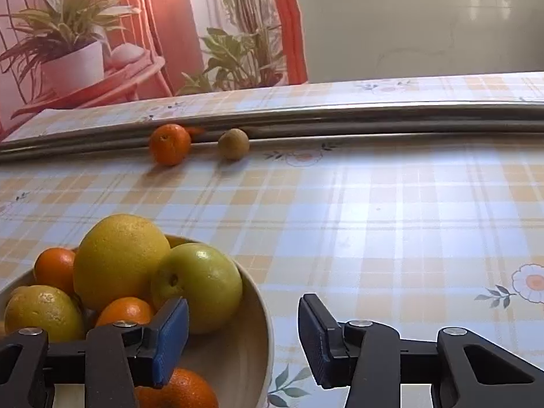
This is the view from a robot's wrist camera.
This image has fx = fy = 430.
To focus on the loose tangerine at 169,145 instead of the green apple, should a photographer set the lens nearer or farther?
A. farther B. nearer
A
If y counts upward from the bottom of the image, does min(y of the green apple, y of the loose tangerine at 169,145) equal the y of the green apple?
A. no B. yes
B
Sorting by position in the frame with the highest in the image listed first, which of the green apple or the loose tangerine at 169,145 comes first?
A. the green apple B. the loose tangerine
B
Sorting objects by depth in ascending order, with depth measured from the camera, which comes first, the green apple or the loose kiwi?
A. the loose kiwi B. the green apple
B
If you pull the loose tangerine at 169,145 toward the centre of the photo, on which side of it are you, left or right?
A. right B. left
A
